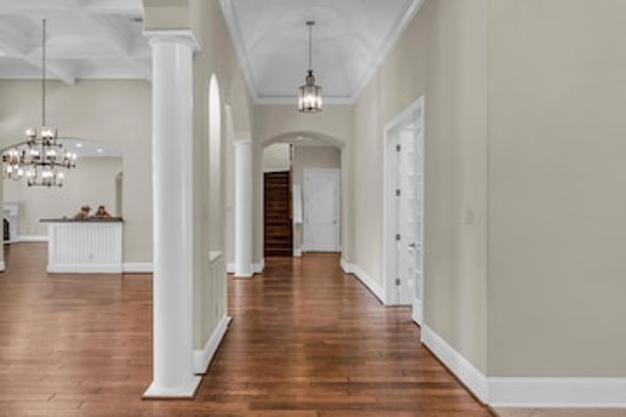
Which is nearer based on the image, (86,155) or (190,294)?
(190,294)

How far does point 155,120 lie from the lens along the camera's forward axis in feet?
11.9

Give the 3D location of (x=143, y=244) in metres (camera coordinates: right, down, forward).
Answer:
(-3.42, 0.71, 10.06)

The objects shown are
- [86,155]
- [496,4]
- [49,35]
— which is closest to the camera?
[496,4]

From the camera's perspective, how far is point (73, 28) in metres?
7.60

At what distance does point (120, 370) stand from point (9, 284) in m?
5.75

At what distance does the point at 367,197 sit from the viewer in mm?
8560

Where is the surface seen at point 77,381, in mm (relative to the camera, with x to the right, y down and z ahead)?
(-1832, 1340, 3852)

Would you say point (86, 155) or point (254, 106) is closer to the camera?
point (254, 106)

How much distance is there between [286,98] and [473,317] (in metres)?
6.90

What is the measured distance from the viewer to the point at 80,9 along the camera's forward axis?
6.24 meters

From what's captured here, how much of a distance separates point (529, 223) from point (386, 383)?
158cm

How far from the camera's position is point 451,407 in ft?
11.6

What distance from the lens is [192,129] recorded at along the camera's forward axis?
373 cm

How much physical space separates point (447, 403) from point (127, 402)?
7.26 feet

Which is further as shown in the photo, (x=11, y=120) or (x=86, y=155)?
(x=86, y=155)

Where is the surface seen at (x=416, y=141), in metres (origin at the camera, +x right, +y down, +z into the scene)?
(1.24, -0.82, 6.36)

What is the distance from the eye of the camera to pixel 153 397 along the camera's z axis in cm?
356

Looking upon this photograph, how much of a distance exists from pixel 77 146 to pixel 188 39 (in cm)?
1370

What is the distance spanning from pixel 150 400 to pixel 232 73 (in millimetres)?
4037

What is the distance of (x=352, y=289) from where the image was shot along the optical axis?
8256 mm

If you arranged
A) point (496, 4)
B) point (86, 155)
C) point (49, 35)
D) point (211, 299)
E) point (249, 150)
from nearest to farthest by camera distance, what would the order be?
1. point (496, 4)
2. point (211, 299)
3. point (49, 35)
4. point (249, 150)
5. point (86, 155)

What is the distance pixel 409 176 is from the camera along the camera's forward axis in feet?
21.9
